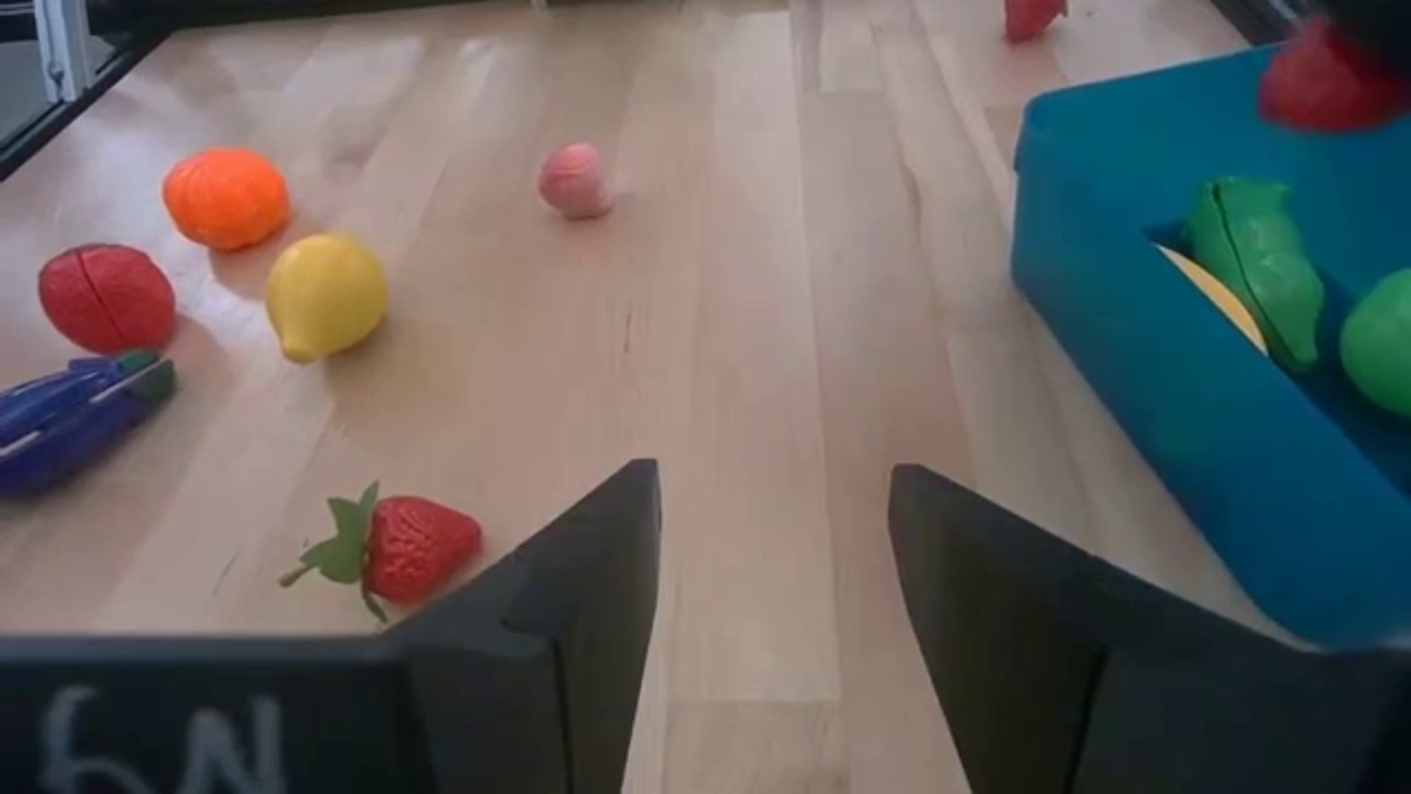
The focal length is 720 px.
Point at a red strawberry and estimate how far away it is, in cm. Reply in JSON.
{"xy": [1330, 89], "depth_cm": 17.7}
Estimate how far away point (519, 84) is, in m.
0.44
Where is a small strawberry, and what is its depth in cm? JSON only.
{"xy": [404, 541], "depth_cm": 21.2}
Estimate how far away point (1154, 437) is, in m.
0.22
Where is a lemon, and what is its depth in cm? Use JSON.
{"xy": [325, 290], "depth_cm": 27.5}
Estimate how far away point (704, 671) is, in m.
0.20
